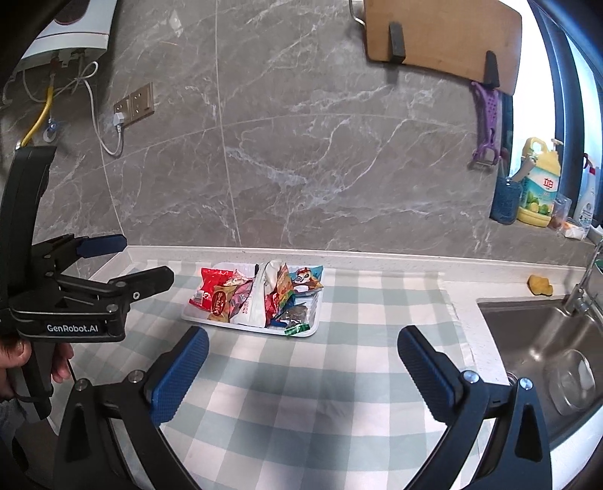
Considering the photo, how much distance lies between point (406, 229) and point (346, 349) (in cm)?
28.6

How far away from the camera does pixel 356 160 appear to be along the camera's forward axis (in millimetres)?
408

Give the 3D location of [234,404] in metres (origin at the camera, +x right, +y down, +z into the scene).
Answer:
(-0.101, 0.215, 0.284)

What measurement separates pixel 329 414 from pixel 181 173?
0.580 metres

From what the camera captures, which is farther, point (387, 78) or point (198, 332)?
point (387, 78)

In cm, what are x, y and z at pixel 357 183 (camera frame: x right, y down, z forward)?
(10.9, -15.3, 43.3)

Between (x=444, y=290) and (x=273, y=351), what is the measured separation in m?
0.400

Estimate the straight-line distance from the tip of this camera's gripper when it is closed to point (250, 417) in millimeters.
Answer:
244

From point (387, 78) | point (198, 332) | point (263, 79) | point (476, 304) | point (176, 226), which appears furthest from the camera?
point (176, 226)

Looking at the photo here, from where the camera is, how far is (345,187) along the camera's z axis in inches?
17.44

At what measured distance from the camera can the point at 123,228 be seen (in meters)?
0.609

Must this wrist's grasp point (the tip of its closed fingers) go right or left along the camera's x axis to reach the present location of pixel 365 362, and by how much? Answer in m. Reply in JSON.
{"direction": "right", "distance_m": 0.102}

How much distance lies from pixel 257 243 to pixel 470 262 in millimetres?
533

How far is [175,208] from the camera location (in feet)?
1.753

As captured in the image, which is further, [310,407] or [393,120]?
[393,120]

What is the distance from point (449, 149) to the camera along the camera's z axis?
352mm

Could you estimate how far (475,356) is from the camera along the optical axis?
30.2cm

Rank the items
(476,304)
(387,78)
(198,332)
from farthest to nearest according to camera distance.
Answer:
(476,304) > (387,78) > (198,332)

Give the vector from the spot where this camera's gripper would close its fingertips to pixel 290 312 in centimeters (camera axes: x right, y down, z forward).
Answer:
(-2.2, 5.5, 26.7)

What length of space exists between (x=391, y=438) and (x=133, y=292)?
13.07 inches

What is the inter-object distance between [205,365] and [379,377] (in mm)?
288

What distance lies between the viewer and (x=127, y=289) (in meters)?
0.109

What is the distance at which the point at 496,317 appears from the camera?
398 mm

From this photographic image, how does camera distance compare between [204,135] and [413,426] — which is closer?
[413,426]

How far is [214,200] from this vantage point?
1.664 feet

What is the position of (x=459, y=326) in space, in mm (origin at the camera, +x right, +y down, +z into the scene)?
(313, 131, 365)

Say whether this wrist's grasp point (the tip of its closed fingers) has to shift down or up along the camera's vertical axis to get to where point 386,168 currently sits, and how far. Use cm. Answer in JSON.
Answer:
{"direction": "up", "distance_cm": 21.7}
